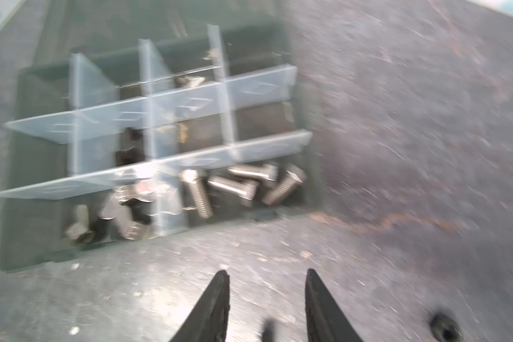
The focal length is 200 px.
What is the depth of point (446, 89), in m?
0.243
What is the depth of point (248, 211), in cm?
21.9
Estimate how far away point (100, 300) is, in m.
0.213
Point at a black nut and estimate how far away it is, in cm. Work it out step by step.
Position in the image: (445, 331)
Edges: (436, 339), (455, 321)
Size in the image = √((455 - 436)² + (339 - 321)²) = 26 px
Physical size ≈ 2.3 cm
Depth = focal length · physical size / size in the image = 200 · 2.3 / 26 = 17.7 cm
